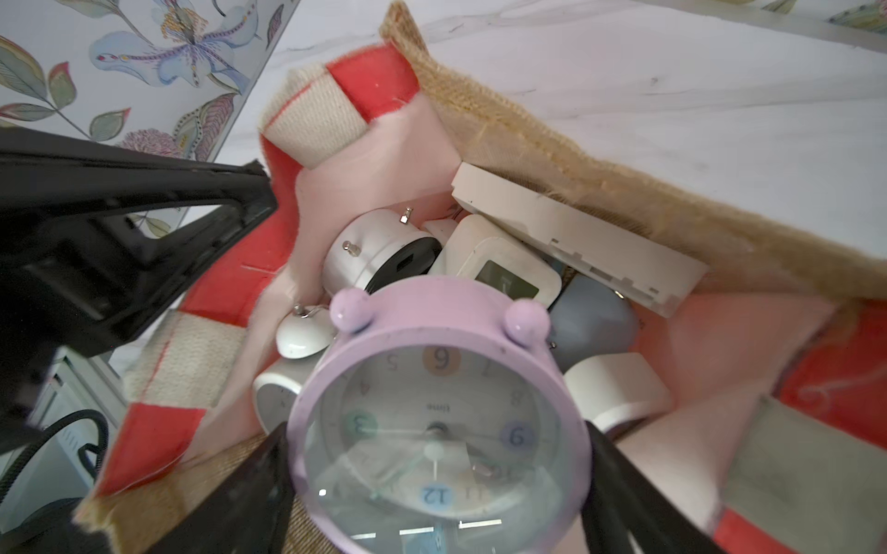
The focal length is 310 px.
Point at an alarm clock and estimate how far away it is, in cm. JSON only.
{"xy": [485, 255], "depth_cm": 19.7}
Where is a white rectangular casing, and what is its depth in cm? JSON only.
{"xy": [651, 273], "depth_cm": 15.6}
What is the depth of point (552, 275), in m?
0.191
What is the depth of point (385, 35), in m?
0.107
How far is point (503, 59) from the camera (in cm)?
36.1
